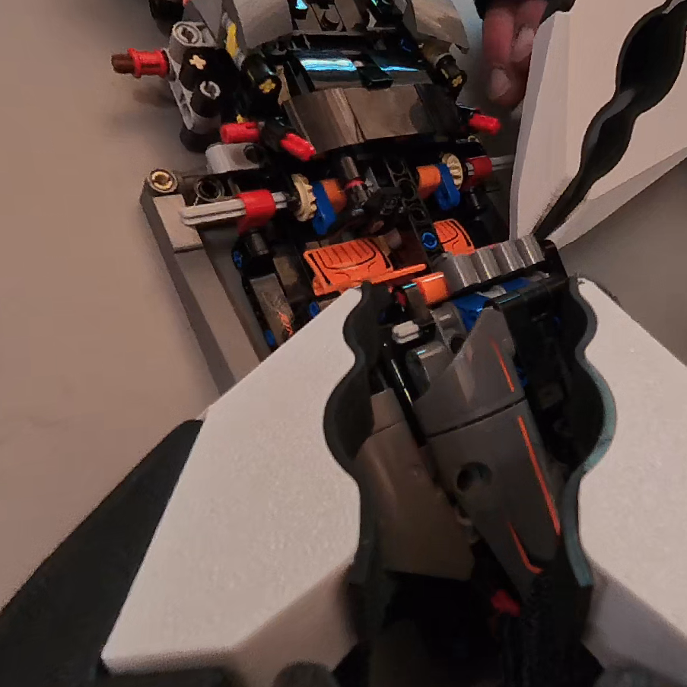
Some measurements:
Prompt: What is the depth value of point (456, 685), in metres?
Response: 0.162 metres

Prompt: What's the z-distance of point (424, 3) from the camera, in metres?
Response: 0.178 metres

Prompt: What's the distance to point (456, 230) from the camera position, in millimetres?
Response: 182 millimetres

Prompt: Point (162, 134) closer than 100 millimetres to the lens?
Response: No

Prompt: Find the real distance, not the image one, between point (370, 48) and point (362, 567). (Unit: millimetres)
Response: 154 millimetres

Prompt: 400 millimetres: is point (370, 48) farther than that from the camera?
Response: No

